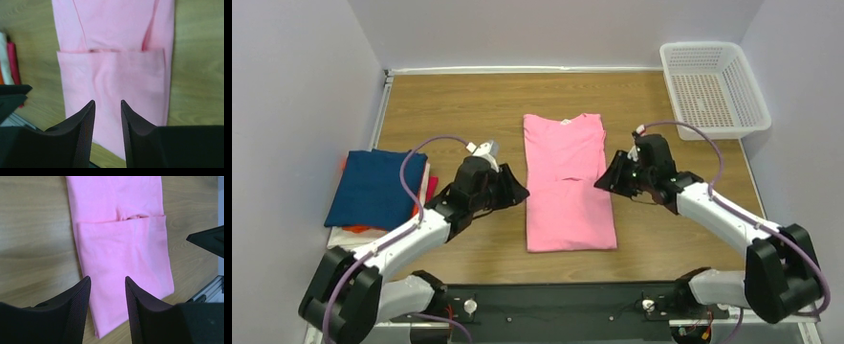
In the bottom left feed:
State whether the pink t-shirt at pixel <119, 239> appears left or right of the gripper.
Right, I think.
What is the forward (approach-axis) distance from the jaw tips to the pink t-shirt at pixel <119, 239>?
About 117mm, forward only.
